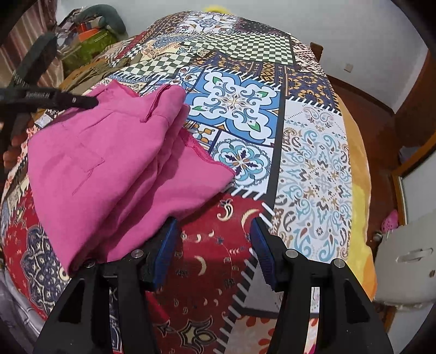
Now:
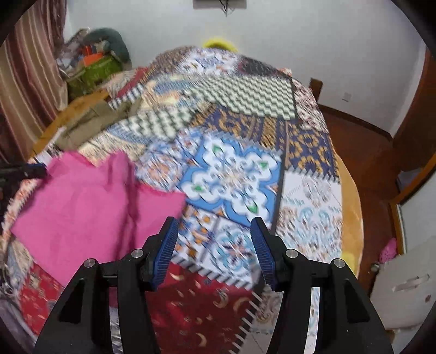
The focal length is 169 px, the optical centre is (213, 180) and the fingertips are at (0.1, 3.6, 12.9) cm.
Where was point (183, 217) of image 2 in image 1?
[184, 127]
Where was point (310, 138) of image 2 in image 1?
[308, 78]
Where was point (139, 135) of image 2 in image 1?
[139, 76]
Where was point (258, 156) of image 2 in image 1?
[258, 87]
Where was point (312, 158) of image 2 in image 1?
[312, 92]
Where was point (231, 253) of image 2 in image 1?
[234, 163]
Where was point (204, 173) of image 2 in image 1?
[204, 98]
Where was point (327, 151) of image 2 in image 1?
[326, 88]
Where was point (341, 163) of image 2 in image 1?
[341, 102]
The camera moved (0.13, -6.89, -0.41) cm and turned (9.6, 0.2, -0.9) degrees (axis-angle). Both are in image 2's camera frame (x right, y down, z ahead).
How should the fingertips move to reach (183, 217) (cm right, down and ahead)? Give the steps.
Same point in image 1: (184, 127)
Lens distortion: small
Without the rotation = (184, 127) rotated by (-9.6, -0.2, 0.9) degrees = (185, 156)
Disparity in y = 156 - 217 = -61 px
Pixels from centre = 156 - 180 = -24 px
Depth = (focal length * move down - pixels from centre * move ahead) / disparity = (169 * (-6.89) - (-24) * (-0.41)) / (-61) = (-1164.41 - 9.84) / (-61) = -1174.25 / (-61) = 19.2 cm
Right of the camera = (x - centre x) * depth / focal length = (183 - 213) * 19.2 / 169 = -3.4 cm
Down from the camera = (y - centre y) * depth / focal length = (217 - 180) * 19.2 / 169 = 4.2 cm
From the fingertips = (right, down, depth) - fingertips = (-3.4, 4.2, 19.2) - (0.1, 3.6, 12.9) = (-3.5, 0.6, 6.3) cm
Would closing now pinch that exact spot? no
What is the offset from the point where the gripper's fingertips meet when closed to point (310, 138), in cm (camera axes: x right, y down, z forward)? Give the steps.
Same point in image 1: (308, 78)
Lens distortion: too large to triangulate
Estimated depth ~ 27.2 cm
Right of the camera ~ 18.3 cm
Down from the camera ~ -8.0 cm
From the fingertips = (right, down, depth) - fingertips = (18.3, -8.0, 27.2) - (0.1, 3.6, 12.9) = (18.2, -11.6, 14.3) cm
Would closing now pinch that exact spot? no
